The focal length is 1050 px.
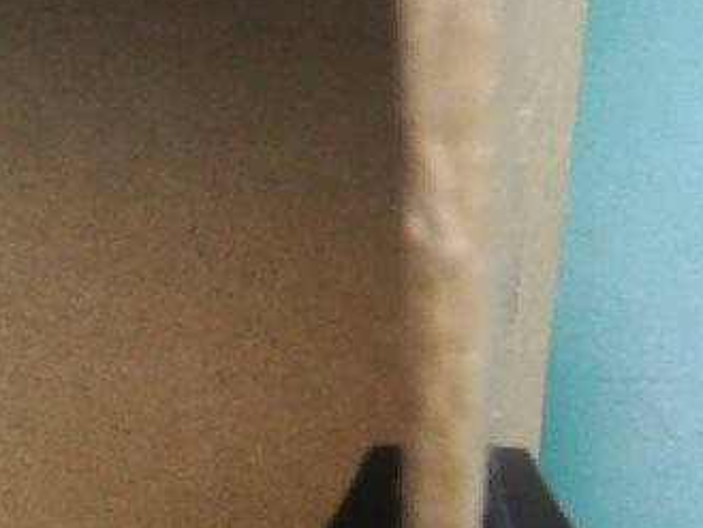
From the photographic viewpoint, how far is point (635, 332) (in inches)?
11.51

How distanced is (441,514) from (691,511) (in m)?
0.202

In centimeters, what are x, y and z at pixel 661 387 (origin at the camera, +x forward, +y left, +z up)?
(28.7, -8.5, -3.4)

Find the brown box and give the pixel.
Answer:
[77, 210]

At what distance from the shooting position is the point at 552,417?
0.291 m

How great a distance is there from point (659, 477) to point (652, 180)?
0.085m

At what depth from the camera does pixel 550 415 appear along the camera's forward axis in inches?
11.46

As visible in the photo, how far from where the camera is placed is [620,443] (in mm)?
285

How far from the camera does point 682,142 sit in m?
0.304

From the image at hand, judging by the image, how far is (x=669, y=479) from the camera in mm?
279

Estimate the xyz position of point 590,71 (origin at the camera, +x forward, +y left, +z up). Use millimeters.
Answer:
(317, -73, 59)

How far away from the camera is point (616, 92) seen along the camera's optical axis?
313mm

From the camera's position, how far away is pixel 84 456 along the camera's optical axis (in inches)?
8.17
